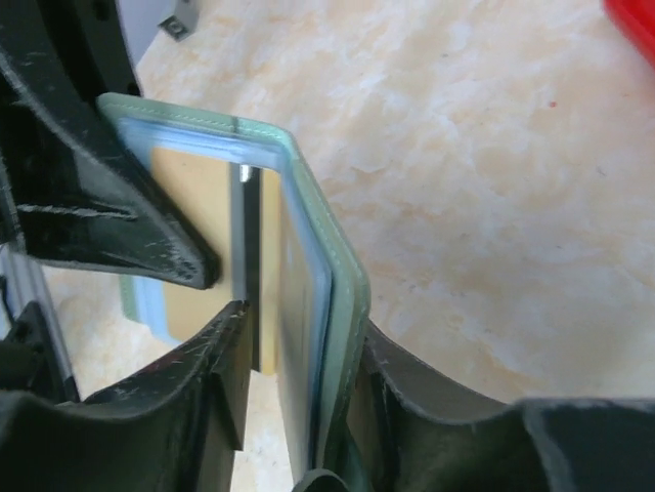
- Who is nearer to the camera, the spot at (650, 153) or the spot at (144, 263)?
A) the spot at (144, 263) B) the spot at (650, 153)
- A
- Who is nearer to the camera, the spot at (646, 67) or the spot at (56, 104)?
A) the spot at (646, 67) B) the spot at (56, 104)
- B
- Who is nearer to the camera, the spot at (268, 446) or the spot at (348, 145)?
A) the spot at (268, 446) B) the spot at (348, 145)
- A
